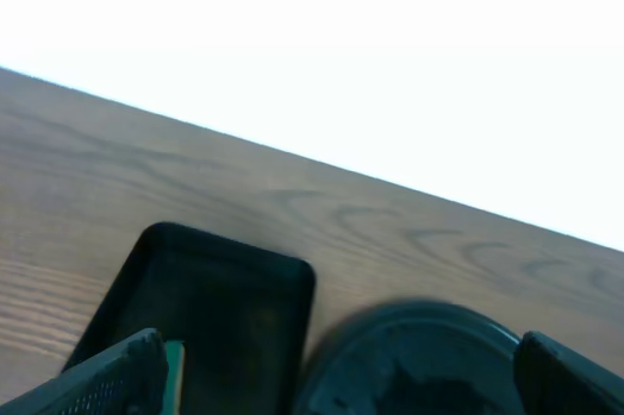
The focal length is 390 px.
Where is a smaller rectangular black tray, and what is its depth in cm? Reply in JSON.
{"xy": [204, 287], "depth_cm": 41.9}
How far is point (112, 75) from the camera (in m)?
0.526
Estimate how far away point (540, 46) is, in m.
0.456
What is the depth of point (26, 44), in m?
0.501
